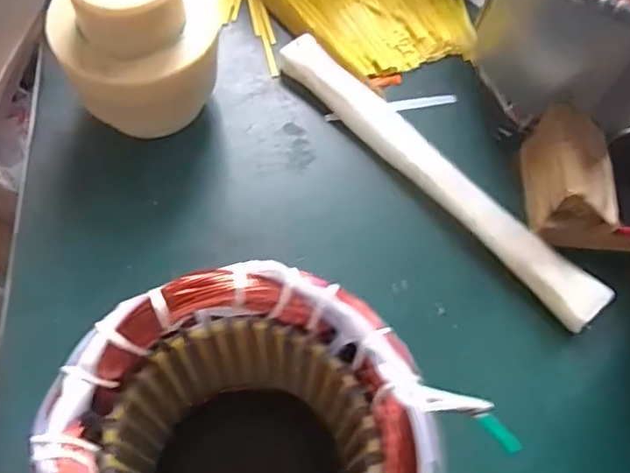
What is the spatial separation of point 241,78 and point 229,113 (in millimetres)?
38

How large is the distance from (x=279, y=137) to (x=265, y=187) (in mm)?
45

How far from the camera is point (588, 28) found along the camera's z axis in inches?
16.34

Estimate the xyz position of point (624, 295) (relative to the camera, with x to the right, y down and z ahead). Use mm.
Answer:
(215, 41, 447)

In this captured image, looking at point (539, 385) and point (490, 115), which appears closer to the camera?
point (539, 385)

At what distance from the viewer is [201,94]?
0.438m

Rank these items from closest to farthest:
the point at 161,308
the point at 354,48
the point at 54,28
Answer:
1. the point at 161,308
2. the point at 54,28
3. the point at 354,48

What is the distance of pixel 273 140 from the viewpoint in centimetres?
48.4

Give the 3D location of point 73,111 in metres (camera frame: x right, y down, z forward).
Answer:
(-0.186, -0.096, 0.470)

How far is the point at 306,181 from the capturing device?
0.475 meters

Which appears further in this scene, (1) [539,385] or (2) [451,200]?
(2) [451,200]

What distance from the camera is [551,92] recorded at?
45.9cm

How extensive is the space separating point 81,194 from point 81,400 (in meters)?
0.257

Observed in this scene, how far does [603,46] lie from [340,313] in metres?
0.291

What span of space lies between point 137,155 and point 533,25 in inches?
12.04

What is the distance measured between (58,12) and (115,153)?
11.1 centimetres

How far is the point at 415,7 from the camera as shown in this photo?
54.8 cm

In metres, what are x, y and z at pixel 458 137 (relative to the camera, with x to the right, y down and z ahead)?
(0.117, -0.081, 0.512)

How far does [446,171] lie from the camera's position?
470mm

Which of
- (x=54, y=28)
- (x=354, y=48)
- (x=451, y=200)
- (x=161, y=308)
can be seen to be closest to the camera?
(x=161, y=308)

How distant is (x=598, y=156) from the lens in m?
0.448

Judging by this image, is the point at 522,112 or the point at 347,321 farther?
the point at 522,112

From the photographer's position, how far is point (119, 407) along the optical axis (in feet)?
0.823
